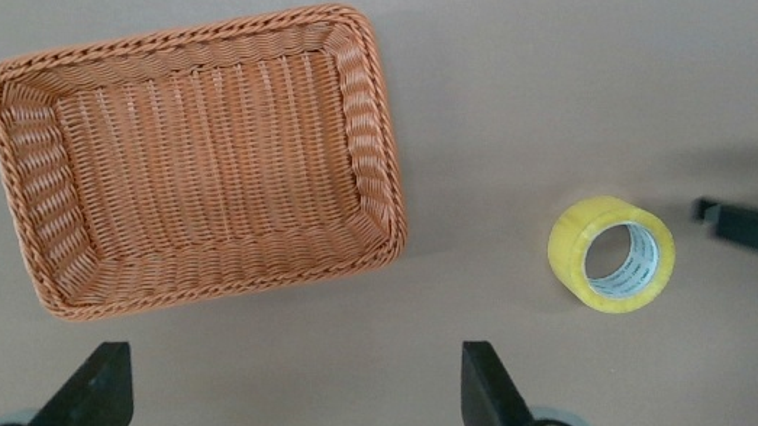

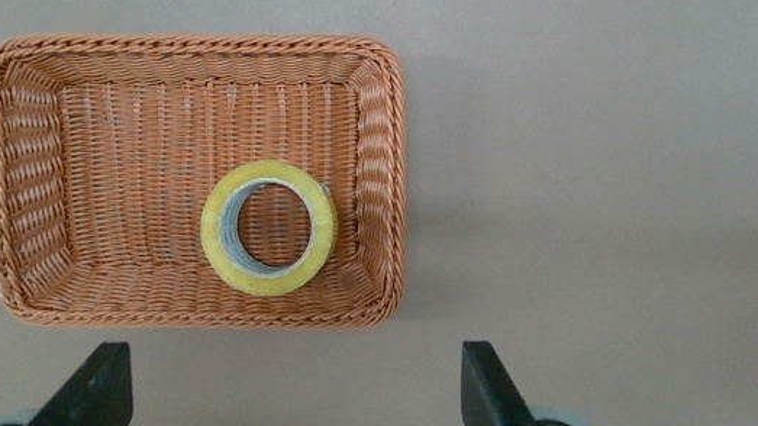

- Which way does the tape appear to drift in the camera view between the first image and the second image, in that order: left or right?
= left
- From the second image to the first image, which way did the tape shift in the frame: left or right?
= right
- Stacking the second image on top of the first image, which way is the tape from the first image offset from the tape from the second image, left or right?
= right
